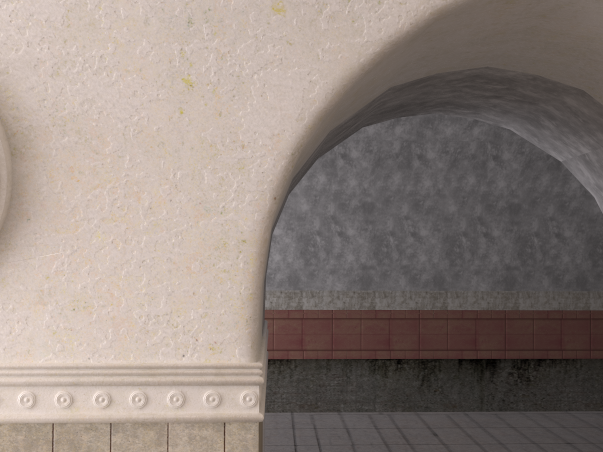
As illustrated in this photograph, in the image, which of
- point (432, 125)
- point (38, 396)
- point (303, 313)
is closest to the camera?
point (38, 396)

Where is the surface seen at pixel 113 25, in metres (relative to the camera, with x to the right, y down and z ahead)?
(-0.76, -0.81, 3.59)

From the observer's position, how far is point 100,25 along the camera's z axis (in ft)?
11.8

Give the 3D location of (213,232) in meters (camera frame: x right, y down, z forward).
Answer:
(-0.39, 0.03, 3.90)

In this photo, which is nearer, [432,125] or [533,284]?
[432,125]

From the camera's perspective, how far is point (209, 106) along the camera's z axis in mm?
3746

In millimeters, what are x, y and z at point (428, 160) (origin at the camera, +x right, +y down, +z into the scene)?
(1669, -860, 11615)

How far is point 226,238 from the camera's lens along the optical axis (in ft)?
12.8

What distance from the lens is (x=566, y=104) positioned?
226 inches

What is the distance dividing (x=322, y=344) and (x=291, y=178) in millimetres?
7504

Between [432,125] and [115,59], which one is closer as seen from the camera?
[115,59]

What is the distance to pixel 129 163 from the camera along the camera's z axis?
12.5 feet

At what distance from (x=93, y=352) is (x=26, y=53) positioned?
1.31 metres

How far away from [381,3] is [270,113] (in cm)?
65

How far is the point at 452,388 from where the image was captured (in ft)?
40.2

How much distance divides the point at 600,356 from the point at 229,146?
9.77 meters

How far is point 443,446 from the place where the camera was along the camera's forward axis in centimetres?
792

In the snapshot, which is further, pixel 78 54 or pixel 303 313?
pixel 303 313

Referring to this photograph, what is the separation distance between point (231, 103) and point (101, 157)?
1.98ft

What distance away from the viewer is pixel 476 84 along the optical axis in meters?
5.86

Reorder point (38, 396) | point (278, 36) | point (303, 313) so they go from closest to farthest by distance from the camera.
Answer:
point (278, 36), point (38, 396), point (303, 313)

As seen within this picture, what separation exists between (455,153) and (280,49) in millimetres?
8176

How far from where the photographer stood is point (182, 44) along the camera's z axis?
364cm
